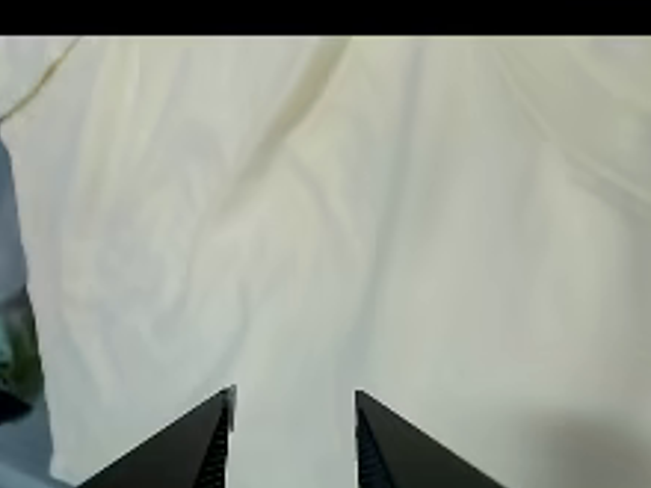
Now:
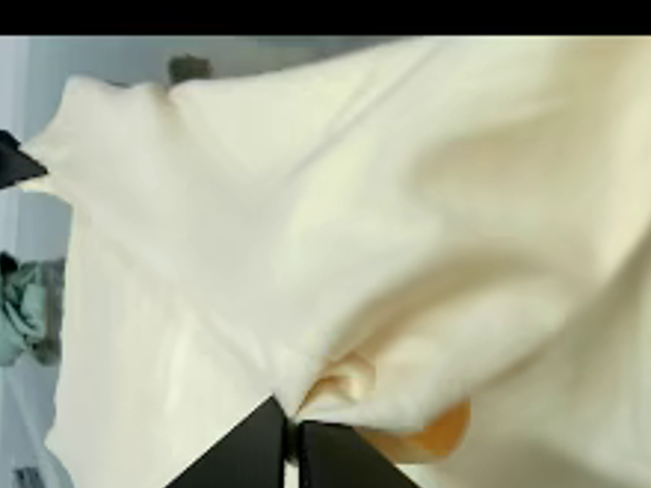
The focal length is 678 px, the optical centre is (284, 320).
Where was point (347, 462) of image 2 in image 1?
on the gripper
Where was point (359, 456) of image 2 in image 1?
on the gripper
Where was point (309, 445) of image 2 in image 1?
on the gripper
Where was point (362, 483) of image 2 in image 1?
on the gripper
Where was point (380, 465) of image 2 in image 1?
on the gripper
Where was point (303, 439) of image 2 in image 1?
on the gripper
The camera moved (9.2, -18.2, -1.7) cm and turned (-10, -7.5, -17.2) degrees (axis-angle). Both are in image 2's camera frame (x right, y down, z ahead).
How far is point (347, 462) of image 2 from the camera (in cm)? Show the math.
Same point in image 1: it moves with the camera, so can't triangulate
Depth by eye ≈ 12.4 cm
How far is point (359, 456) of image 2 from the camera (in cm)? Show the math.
Same point in image 1: it moves with the camera, so can't triangulate
Depth by eye ≈ 12.6 cm
